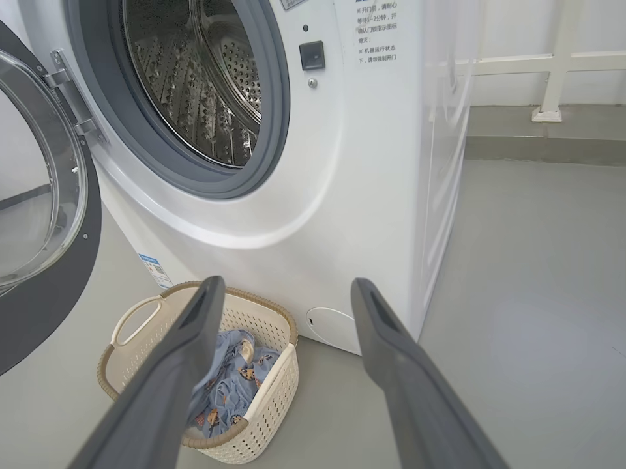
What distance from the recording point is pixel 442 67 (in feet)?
0.970

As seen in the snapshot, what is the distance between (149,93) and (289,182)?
11.36 inches

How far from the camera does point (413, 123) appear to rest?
10.22 inches

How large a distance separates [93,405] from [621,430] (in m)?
0.771

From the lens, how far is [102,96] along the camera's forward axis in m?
0.412

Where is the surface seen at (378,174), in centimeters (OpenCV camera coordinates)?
(5.8, -5.4, 29.9)

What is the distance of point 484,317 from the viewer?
0.577m

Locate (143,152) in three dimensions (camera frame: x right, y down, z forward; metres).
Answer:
(-0.248, -0.121, 0.450)

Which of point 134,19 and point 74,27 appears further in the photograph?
point 134,19

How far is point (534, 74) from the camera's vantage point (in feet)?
3.115

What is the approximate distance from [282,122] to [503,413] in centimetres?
47.1

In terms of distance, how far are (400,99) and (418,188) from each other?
0.270ft

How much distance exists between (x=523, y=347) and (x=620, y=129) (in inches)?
28.28

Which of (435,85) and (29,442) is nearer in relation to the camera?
(435,85)

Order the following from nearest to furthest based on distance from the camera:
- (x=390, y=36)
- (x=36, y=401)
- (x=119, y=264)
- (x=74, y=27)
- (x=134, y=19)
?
(x=390, y=36), (x=74, y=27), (x=134, y=19), (x=36, y=401), (x=119, y=264)

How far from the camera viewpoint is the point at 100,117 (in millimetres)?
438

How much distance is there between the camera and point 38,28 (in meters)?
0.364

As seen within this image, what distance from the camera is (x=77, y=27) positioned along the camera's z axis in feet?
1.164

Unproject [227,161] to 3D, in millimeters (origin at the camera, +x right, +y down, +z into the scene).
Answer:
(-135, -115, 499)

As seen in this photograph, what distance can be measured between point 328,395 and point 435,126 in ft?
1.326

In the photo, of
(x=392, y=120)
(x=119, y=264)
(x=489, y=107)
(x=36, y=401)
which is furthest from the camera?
(x=489, y=107)

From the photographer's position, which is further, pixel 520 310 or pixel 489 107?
pixel 489 107

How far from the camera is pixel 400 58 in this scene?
23.6cm
